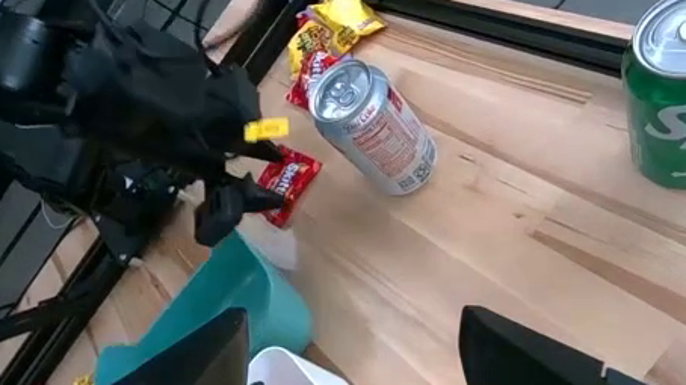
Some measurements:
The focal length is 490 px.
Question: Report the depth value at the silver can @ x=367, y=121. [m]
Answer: 0.356 m

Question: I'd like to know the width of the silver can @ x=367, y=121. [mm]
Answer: 60 mm

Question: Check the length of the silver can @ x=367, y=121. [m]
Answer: 0.125 m

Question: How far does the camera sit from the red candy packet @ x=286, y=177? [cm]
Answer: 53.4 cm

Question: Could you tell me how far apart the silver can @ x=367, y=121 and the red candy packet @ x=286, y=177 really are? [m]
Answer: 0.191 m

